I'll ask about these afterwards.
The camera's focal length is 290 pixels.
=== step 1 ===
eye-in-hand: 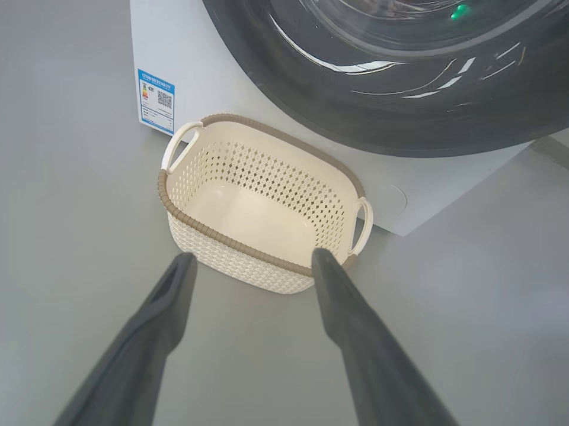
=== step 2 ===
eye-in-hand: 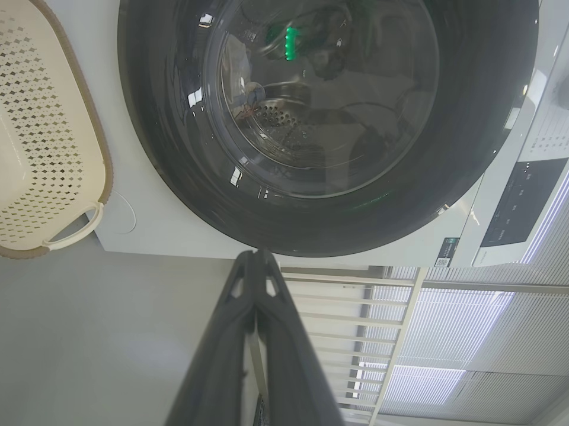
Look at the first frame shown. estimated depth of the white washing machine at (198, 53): 38.4 cm.
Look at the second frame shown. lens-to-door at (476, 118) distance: 33.2 cm.
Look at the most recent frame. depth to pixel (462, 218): 43.7 cm.
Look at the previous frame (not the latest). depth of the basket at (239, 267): 37.5 cm.
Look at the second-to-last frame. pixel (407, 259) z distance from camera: 57.9 cm.
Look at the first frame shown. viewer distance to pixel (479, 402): 46.2 cm.
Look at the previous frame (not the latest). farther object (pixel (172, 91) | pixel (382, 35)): Pixel (172, 91).
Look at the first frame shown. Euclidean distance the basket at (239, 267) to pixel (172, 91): 29.6 cm.
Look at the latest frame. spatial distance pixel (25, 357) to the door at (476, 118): 69.7 cm.
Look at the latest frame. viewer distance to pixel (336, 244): 42.9 cm.
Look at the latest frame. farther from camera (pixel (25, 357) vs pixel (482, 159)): Pixel (25, 357).
